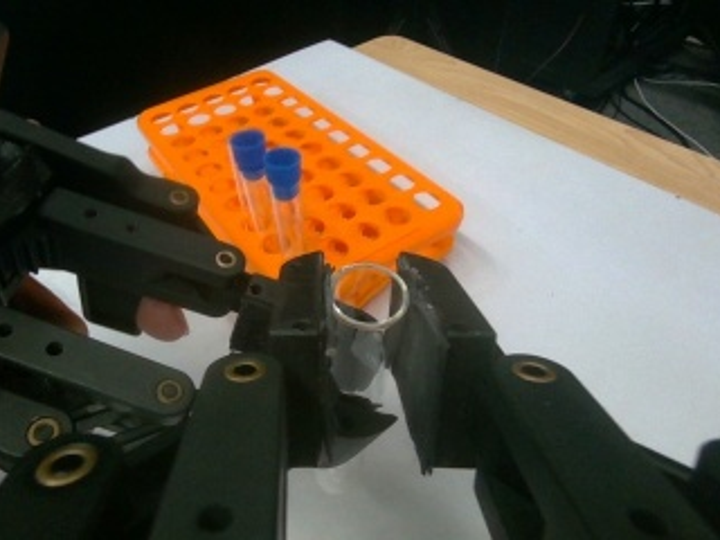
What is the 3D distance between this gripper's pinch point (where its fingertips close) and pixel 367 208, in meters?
0.18

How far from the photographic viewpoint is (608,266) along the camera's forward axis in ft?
1.05

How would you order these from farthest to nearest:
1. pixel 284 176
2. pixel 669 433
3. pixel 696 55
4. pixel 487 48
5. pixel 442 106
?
pixel 696 55, pixel 487 48, pixel 442 106, pixel 669 433, pixel 284 176

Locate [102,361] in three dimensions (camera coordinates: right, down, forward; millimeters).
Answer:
(-54, 19, 98)

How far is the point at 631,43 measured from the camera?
1.59 metres

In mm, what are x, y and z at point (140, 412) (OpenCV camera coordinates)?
(-45, 29, 95)

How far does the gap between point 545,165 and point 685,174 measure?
11.7 cm

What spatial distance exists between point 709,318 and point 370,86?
0.34 metres

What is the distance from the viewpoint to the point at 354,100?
0.47 m

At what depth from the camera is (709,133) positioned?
1.52 m

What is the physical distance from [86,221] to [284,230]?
12.5 centimetres

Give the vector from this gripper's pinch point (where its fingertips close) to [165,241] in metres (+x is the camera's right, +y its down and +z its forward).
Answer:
(-0.046, -0.013, 0.005)

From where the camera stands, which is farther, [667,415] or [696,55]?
[696,55]

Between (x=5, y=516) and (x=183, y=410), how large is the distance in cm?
5.4

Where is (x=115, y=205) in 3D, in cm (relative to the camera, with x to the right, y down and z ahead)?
(-6.6, -1.7, 12.7)

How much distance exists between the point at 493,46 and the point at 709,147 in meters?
0.67

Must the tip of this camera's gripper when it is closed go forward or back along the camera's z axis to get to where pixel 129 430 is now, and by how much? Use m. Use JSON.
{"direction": "back", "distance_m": 0.018}

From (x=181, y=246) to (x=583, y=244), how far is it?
0.29 metres

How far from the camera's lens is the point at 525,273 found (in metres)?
0.32

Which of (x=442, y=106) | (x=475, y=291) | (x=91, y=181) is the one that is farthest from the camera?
(x=442, y=106)

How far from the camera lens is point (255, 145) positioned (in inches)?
8.46

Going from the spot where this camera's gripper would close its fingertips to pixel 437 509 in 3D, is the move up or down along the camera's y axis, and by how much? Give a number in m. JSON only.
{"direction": "down", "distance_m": 0.100}

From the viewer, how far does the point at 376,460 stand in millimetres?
236

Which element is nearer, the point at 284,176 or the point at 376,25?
the point at 284,176

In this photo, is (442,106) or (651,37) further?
(651,37)

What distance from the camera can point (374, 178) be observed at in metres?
0.31

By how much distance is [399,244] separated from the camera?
0.27m
